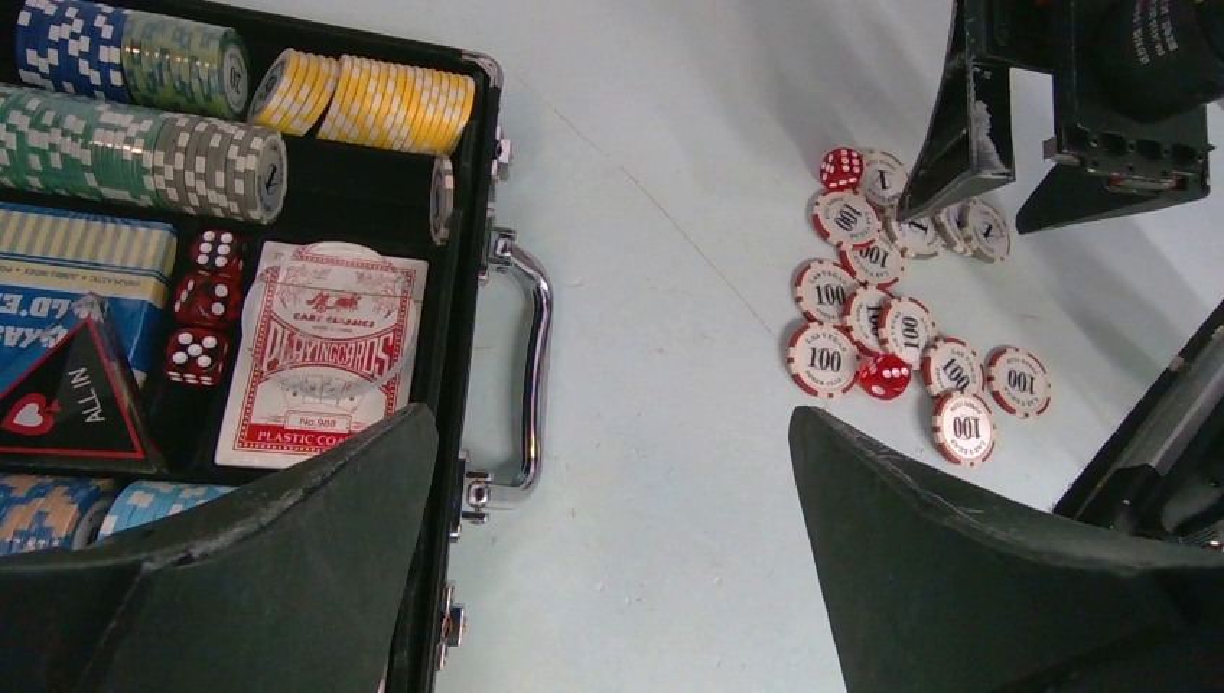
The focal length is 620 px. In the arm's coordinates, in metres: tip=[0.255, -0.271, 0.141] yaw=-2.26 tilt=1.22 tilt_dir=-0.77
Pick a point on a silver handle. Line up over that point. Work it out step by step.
Silver handle: pixel (539, 360)
Spot straight below the gripper: (544, 485)
Error right in the picture ≈ -0.005 m
Error up in the picture ≈ 0.054 m
Picture right, in the arm's axes = (cos(yaw), sin(yaw)) = (cos(-2.26), sin(-2.26)) = (-0.636, -0.772)
Picture up, in the arm's axes = (-sin(yaw), cos(yaw)) = (0.772, -0.636)
Move = error right × picture right + error up × picture up = -0.005 × (-0.636, -0.772) + 0.054 × (0.772, -0.636) = (0.045, -0.030) m
Target = tip + move = (0.255, -0.271) + (0.045, -0.030) = (0.300, -0.301) m
Length of the move = √(0.045² + (-0.030)²) = 0.054 m
Lined up before the move (within 0.02 m)? 0.054 ≥ 0.02, so no
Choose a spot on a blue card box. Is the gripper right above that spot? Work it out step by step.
Blue card box: pixel (72, 267)
Spot straight below the gripper: (544, 485)
Error right in the picture ≈ -0.181 m
Error up in the picture ≈ 0.071 m
Picture right, in the arm's axes = (cos(yaw), sin(yaw)) = (cos(-2.26), sin(-2.26)) = (-0.636, -0.772)
Picture up, in the arm's axes = (-sin(yaw), cos(yaw)) = (0.772, -0.636)
Move = error right × picture right + error up × picture up = -0.181 × (-0.636, -0.772) + 0.071 × (0.772, -0.636) = (0.170, 0.095) m
Target = tip + move = (0.255, -0.271) + (0.170, 0.095) = (0.425, -0.176) m
Length of the move = √(0.170² + 0.095²) = 0.195 m
Lined up (within 0.02 m)? 0.195 ≥ 0.02, so no
